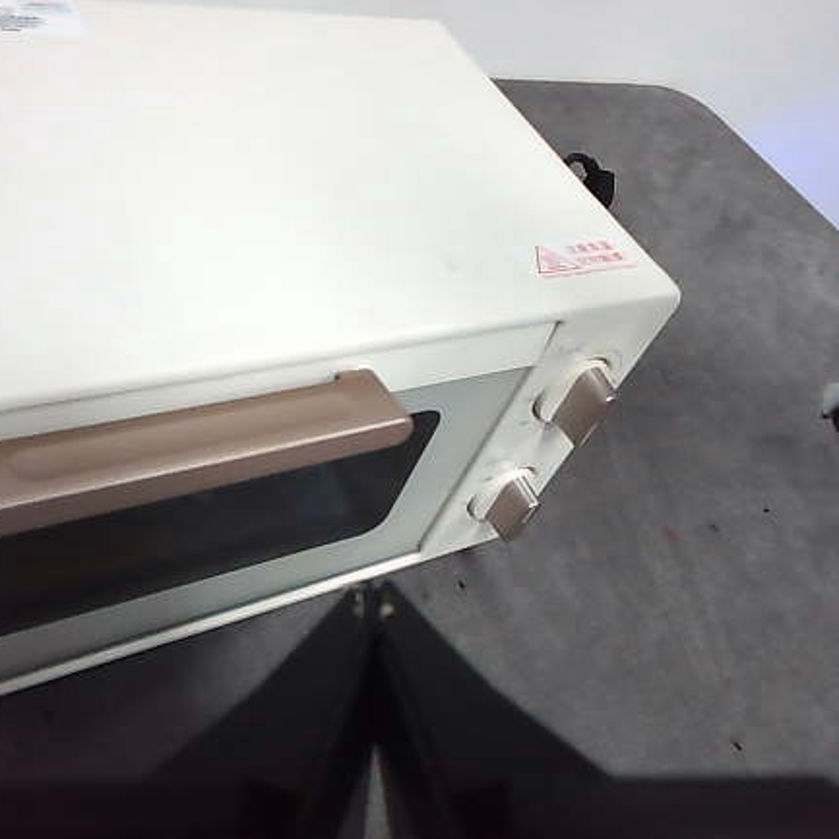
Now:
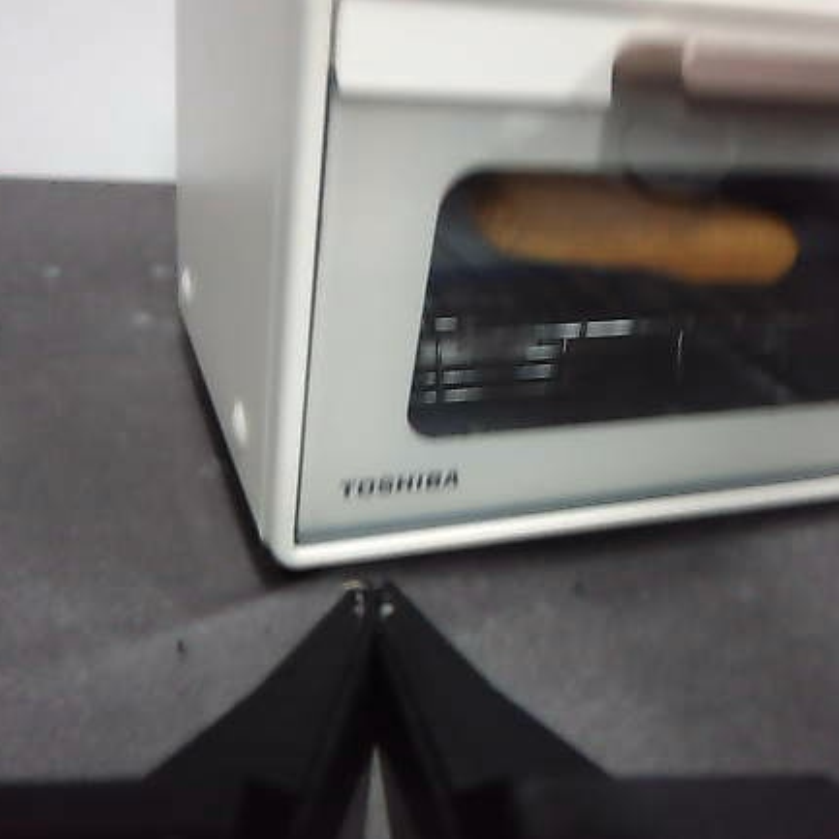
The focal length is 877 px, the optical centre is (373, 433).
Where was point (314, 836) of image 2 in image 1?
on the gripper
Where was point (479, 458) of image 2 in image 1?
out of view
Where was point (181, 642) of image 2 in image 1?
out of view
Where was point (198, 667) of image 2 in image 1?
out of view
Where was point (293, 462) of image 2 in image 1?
out of view
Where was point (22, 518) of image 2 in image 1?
out of view
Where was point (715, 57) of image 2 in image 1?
out of view
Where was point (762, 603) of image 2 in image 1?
[215, 712]
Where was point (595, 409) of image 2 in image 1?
[27, 619]
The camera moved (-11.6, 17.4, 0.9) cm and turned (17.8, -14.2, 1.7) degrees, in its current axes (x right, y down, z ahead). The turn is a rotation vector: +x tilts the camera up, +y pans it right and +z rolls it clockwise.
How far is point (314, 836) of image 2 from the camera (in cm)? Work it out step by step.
Match in image 1: it moves with the camera, so can't triangulate
Depth by eye ≈ 8.1 cm
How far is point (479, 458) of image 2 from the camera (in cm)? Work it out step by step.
Match in image 1: out of view, so can't triangulate
Depth by eye ≈ 28.5 cm
